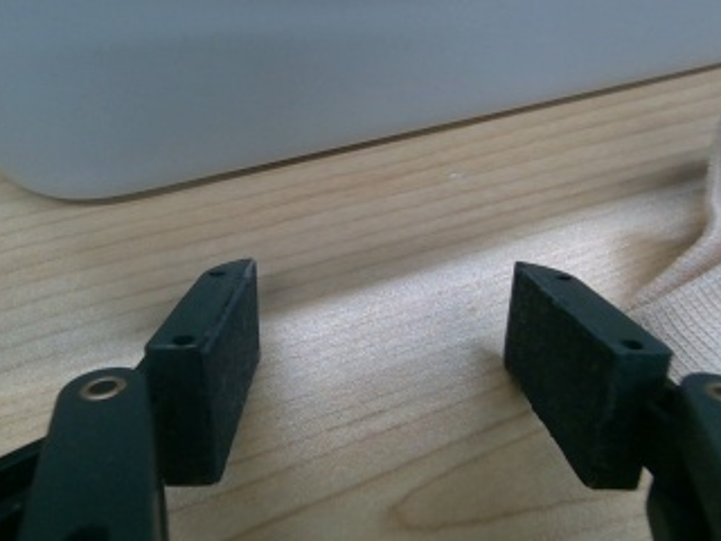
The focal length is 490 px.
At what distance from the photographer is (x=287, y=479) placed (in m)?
0.095

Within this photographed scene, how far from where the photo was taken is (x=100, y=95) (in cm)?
9.6

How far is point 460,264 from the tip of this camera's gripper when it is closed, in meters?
0.024

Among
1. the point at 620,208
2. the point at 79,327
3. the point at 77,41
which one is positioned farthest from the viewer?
the point at 620,208

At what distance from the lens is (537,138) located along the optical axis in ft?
0.478

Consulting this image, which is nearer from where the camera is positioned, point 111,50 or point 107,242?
point 111,50

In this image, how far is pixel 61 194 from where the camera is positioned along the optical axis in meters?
0.120

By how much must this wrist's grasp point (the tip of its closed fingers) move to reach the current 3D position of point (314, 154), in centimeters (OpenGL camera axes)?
(-1.8, 4.0, -2.4)

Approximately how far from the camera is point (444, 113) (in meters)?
0.138

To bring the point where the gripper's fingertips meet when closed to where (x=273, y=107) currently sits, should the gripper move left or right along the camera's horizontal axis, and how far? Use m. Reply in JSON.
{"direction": "left", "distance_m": 0.025}

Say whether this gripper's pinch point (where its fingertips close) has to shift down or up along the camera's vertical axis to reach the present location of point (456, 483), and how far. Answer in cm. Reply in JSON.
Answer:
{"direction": "down", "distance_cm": 3.4}

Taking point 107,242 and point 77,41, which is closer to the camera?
point 77,41

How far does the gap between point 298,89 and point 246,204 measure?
3.3 centimetres

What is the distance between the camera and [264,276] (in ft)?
0.387

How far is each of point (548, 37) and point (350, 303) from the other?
8.3cm

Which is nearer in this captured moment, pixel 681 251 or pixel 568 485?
pixel 568 485

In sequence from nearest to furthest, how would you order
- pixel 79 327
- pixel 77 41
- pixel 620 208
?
pixel 77 41 < pixel 79 327 < pixel 620 208

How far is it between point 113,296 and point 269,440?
0.167ft

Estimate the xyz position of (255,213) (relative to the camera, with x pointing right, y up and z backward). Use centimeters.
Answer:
(-2.8, 1.5, -12.7)

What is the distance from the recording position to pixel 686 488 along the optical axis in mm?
62

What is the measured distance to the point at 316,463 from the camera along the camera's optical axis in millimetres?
97

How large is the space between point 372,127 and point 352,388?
2.75 inches

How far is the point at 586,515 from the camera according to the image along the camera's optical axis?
0.312 ft

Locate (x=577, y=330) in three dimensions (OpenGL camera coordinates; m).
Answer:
(0.032, -0.009, -0.075)

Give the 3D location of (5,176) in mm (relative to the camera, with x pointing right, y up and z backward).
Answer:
(-88, 23, -117)

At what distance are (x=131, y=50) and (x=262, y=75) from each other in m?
0.027

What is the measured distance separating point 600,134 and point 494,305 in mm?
70
